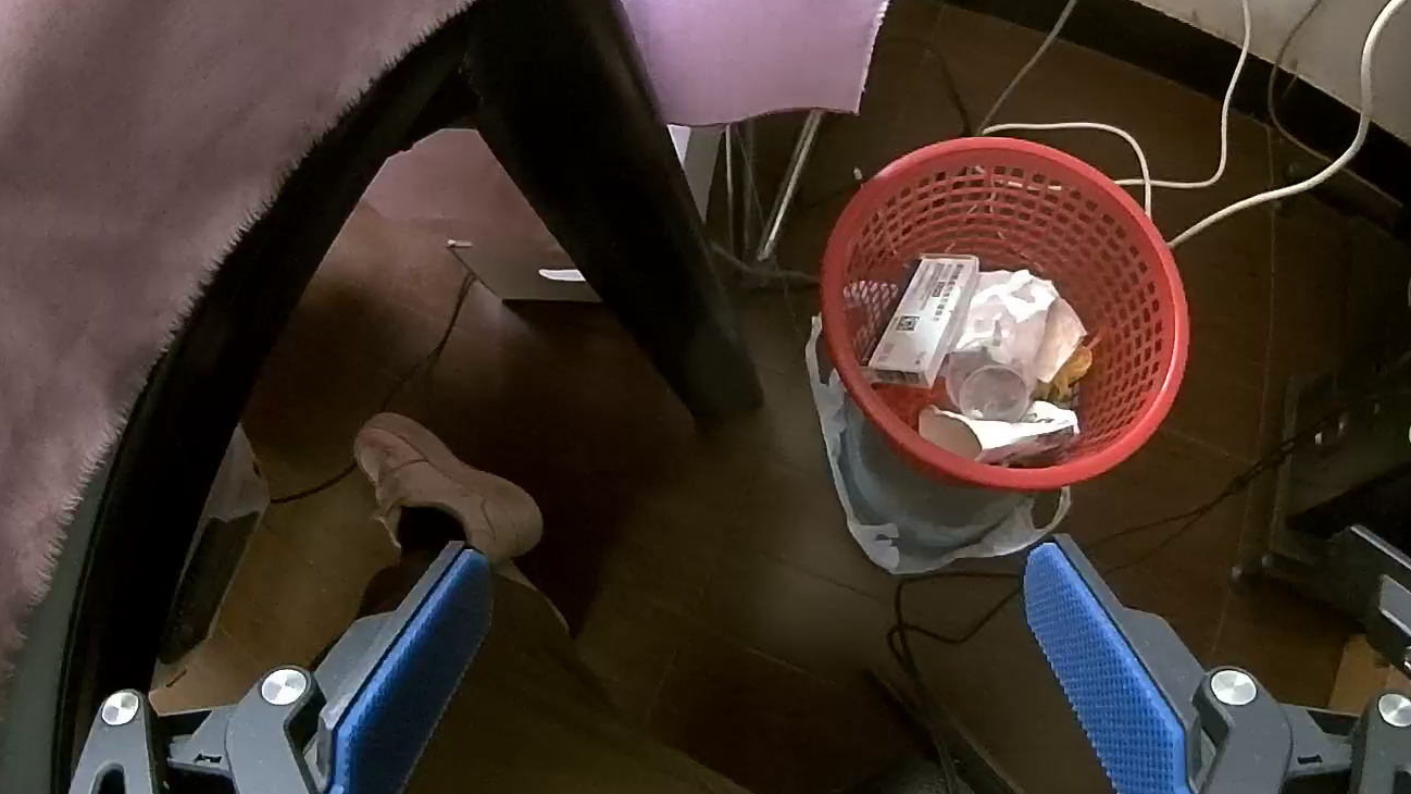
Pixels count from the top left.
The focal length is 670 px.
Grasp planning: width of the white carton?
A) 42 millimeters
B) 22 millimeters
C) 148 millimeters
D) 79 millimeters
A
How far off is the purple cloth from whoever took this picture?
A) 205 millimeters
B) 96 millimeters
B
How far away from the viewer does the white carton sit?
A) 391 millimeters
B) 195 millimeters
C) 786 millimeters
A
